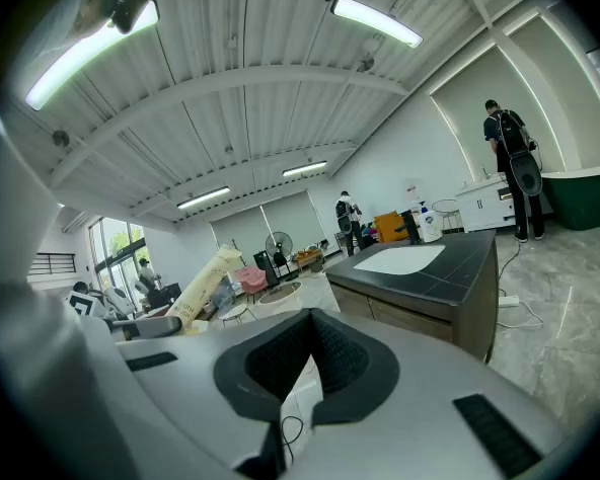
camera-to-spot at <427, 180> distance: 234 centimeters.
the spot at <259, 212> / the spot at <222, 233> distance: 146 centimeters.
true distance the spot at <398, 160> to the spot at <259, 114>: 295 centimeters.
